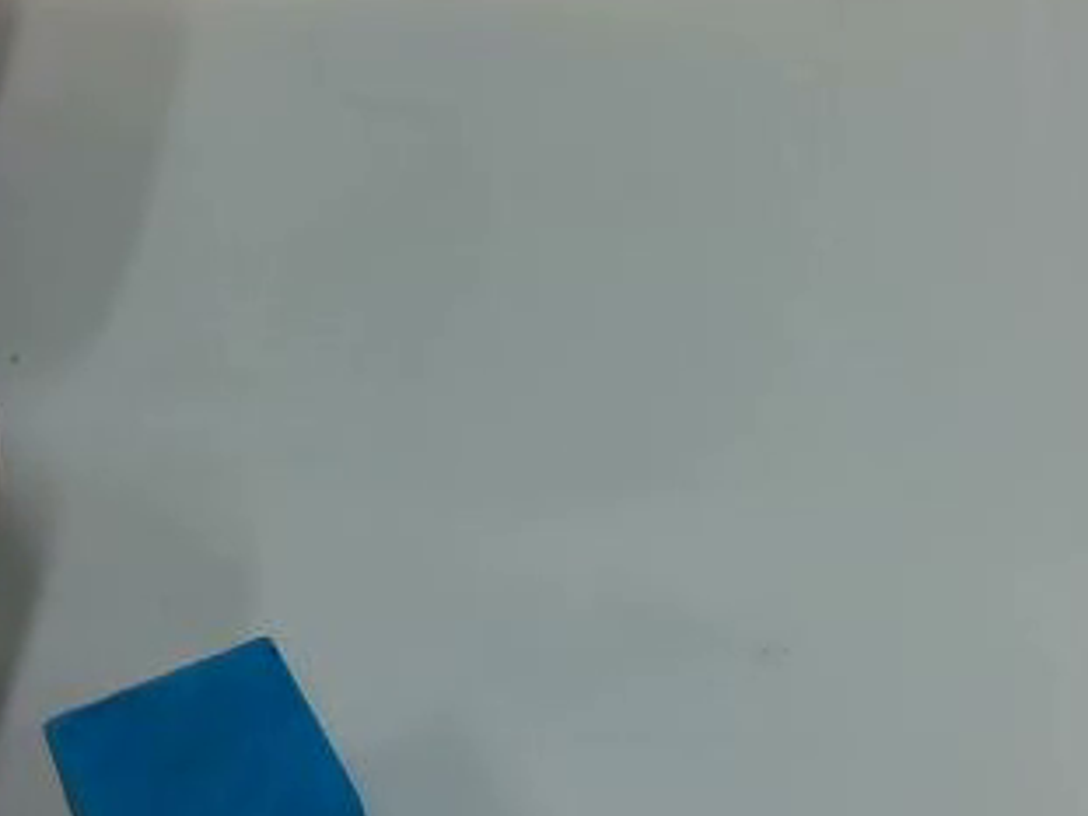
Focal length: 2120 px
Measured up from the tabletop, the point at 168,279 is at zero centimetres.
